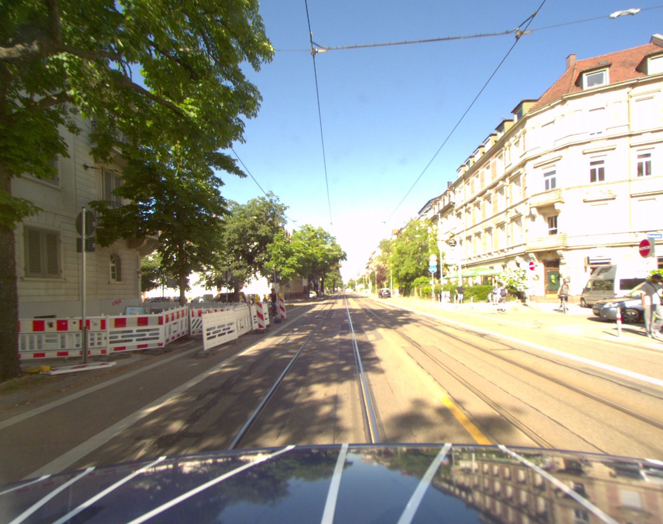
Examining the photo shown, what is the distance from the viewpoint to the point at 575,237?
22.2 meters

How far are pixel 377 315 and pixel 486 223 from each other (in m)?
21.6

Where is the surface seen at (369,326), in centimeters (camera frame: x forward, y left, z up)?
(1360, -178, -295)

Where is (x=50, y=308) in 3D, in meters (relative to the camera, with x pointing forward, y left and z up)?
(10.89, 9.65, -1.65)

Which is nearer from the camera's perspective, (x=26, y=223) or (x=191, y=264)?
(x=26, y=223)

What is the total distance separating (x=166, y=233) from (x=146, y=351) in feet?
19.8

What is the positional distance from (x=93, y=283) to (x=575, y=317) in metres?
23.8

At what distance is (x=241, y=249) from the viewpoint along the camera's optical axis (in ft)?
109

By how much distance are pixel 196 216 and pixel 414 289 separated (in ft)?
115

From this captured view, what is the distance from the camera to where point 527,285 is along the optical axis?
77.6ft

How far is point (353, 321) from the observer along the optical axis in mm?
15481

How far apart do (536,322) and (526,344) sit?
674cm

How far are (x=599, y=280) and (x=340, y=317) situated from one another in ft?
52.3

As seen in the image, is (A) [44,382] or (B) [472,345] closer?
(A) [44,382]

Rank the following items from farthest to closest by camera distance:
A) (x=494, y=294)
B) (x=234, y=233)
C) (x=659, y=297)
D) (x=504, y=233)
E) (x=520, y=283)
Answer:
(x=234, y=233), (x=504, y=233), (x=520, y=283), (x=494, y=294), (x=659, y=297)

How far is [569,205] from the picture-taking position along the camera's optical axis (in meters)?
22.6

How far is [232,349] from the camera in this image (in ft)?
30.8

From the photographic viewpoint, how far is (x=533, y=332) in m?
11.0

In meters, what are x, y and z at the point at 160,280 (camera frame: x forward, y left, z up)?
(37.70, 20.49, -2.42)

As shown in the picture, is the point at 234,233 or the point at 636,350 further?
the point at 234,233

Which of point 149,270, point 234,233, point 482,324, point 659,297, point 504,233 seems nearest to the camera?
point 659,297

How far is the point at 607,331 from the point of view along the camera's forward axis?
34.0 feet

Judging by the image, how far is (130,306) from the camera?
15.1 metres
